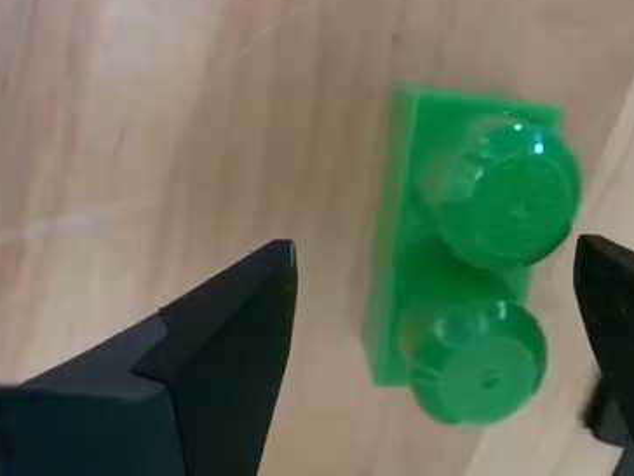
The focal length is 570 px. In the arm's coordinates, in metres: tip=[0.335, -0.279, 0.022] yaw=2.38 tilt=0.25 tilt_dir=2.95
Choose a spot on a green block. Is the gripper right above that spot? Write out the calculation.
Green block: at (479, 194)
Where the gripper would land: (435, 266)
Gap right in the picture ≈ 0.004 m
Gap up in the picture ≈ 0.018 m
Picture right, in the arm's axes = (cos(yaw), sin(yaw)) = (cos(2.38), sin(2.38)) = (-0.724, 0.690)
Picture up, in the arm's axes = (-sin(yaw), cos(yaw)) = (-0.690, -0.724)
Move = gap right * picture right + gap up * picture up = 0.004 * (-0.724, 0.690) + 0.018 * (-0.690, -0.724) = (-0.015, -0.010) m
Goal = tip + move = (0.335, -0.279) + (-0.015, -0.010) = (0.320, -0.289) m
Length of the move = sqrt((-0.015)^2 + (-0.010)^2) = 0.018 m
Lined up (within 0.02 m)? 0.018 < 0.02, so yes
